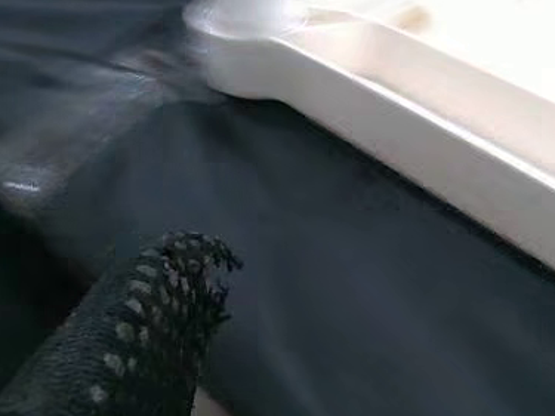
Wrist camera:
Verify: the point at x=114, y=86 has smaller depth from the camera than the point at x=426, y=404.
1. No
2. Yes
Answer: 1.
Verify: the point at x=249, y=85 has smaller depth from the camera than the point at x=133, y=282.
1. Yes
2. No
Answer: 2.
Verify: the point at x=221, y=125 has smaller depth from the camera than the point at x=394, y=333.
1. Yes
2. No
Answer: 2.
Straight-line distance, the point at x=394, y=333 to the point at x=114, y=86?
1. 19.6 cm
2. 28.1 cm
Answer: 1.
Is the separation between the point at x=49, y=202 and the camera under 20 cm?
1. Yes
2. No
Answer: 2.
